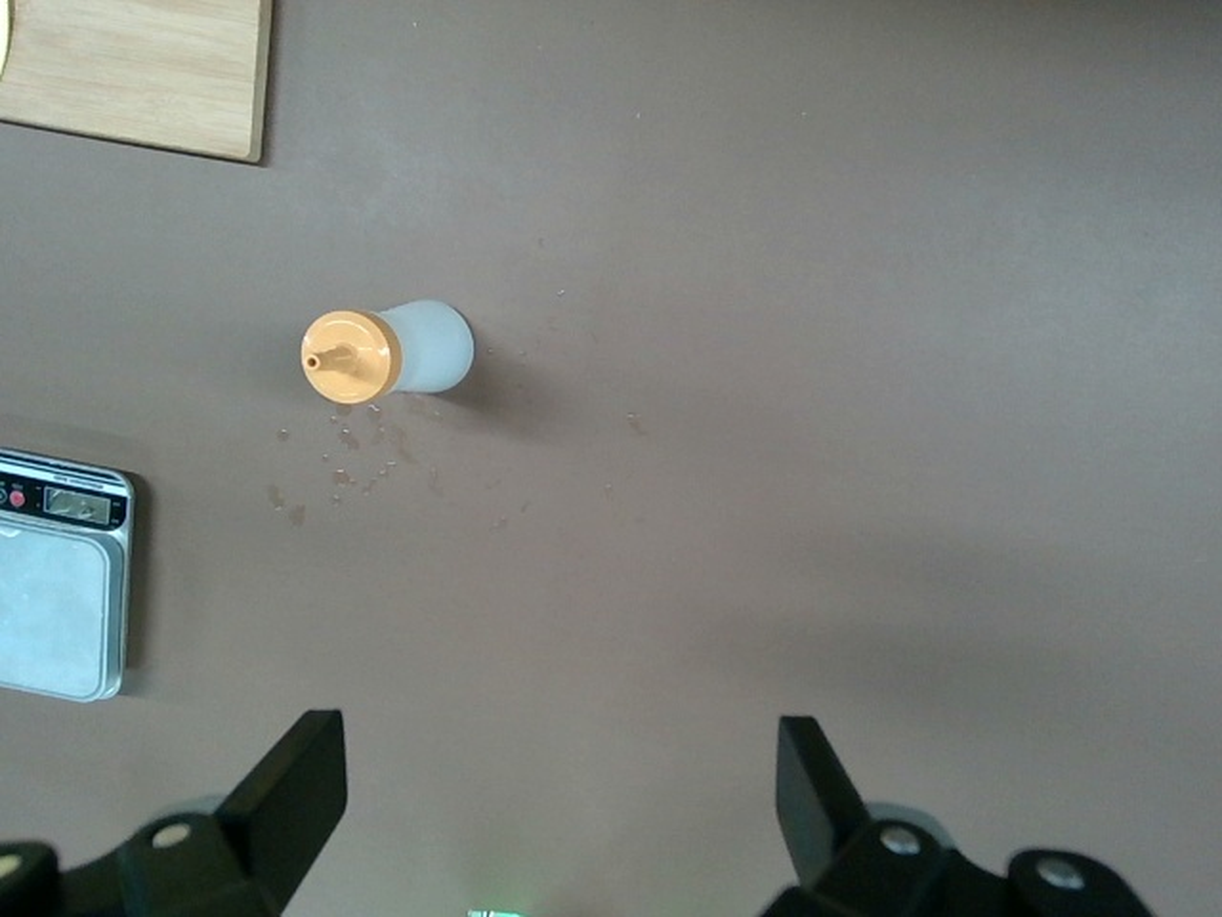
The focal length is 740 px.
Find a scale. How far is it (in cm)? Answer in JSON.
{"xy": [65, 511], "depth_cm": 59.8}
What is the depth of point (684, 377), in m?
0.568
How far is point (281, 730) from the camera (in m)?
0.649
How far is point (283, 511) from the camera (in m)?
0.610
